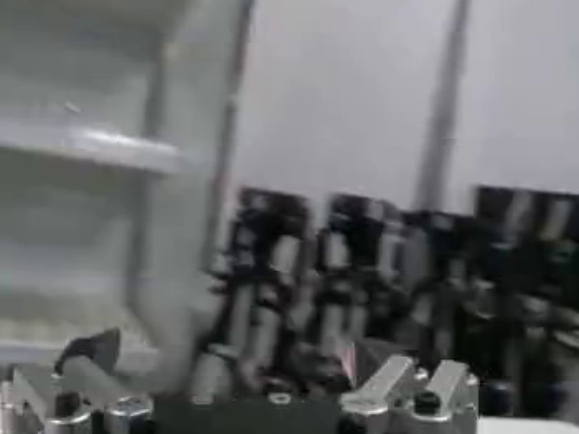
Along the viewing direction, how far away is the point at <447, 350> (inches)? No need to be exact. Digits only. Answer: 57
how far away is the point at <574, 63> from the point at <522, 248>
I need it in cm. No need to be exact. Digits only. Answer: 114
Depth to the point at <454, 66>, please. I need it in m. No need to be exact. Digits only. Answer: 2.08
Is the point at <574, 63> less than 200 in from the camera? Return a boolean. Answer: true
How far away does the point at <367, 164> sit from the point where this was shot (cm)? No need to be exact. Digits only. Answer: 193
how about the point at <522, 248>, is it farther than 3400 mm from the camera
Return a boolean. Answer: false
